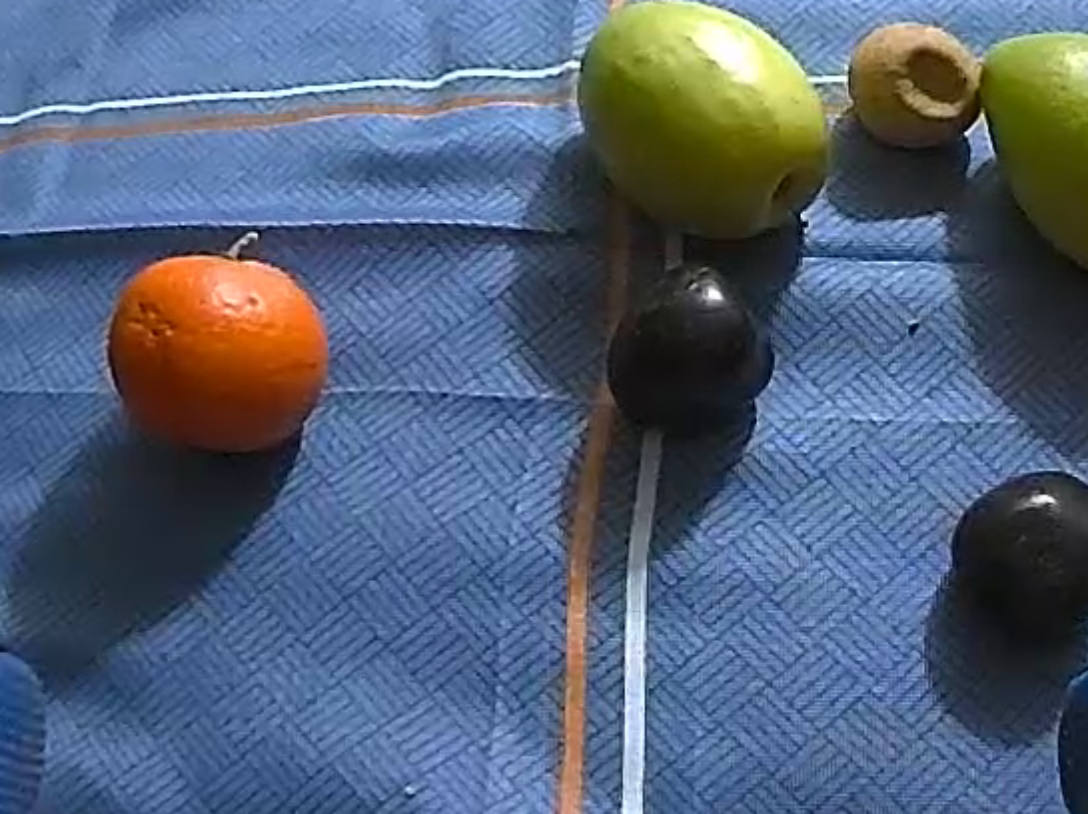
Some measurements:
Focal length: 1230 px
What width must the gripper clear to close on the dark fruit at (691, 358)? Tell me briefly.
Around 0.03m across.

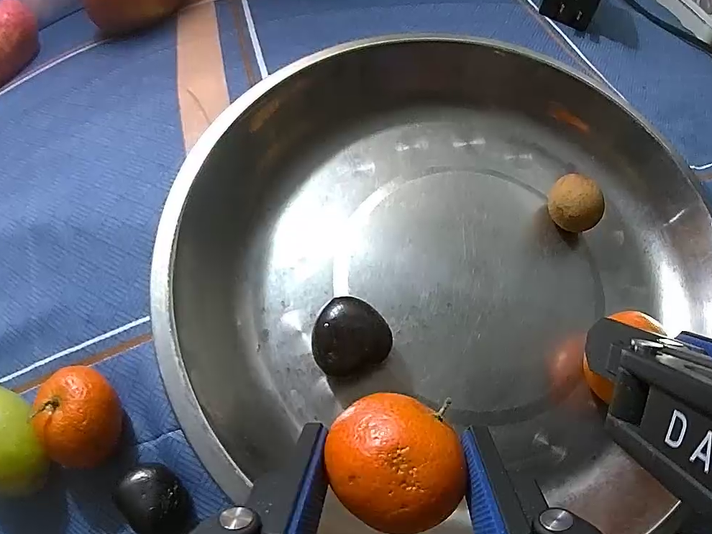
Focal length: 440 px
What width must the gripper clear to close on the tangerine at (396, 466)? Tell me briefly.
Around 0.03m across.

